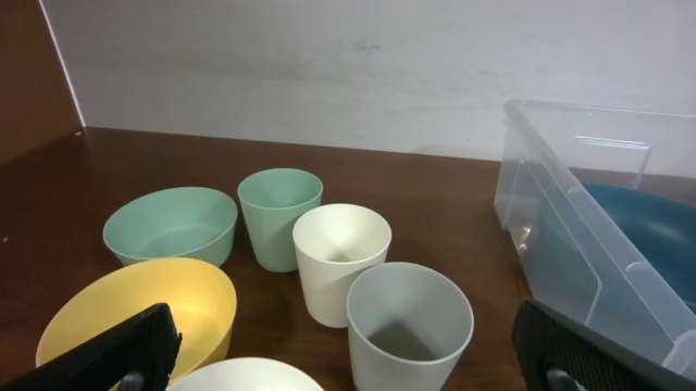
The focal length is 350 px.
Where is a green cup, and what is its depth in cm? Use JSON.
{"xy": [278, 193], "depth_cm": 37.2}
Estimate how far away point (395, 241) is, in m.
0.405
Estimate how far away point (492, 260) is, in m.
0.384
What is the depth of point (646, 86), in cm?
52.7
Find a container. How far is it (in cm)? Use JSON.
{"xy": [576, 146], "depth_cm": 44.0}
